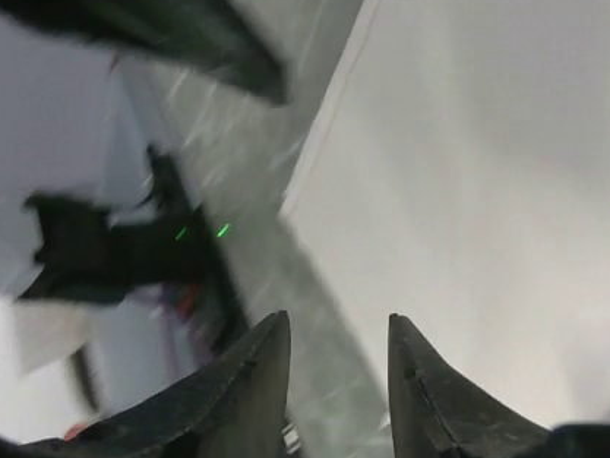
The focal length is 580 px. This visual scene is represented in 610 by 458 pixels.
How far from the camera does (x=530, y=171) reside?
236 millimetres

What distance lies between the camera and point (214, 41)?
12.6 centimetres

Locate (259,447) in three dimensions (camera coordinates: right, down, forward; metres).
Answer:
(-0.009, 0.041, 0.108)

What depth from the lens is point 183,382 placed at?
3.88 inches

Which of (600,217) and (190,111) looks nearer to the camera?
(600,217)

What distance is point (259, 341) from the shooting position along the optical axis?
0.396 feet

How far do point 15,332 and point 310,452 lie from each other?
2.461 ft

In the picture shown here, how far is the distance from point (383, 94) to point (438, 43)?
0.044 meters

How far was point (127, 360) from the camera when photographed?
79.0cm

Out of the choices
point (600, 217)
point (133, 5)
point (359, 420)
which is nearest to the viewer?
point (133, 5)

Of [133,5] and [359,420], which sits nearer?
[133,5]

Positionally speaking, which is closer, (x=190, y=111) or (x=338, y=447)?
(x=338, y=447)

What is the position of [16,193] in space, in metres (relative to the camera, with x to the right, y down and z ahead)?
(-0.393, -0.047, 0.824)

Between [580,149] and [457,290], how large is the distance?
9.0cm

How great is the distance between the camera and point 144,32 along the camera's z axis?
14.2 cm

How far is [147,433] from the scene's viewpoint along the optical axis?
7.4cm

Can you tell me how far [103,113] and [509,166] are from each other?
2.141ft

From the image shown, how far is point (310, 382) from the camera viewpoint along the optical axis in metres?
0.402

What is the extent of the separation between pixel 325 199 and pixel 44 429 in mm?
1488

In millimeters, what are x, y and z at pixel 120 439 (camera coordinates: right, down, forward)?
(-23, 26, 72)

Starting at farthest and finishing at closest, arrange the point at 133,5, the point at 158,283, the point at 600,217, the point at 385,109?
the point at 158,283
the point at 385,109
the point at 600,217
the point at 133,5

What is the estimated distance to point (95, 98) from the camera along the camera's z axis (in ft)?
2.490

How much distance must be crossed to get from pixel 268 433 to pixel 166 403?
37mm
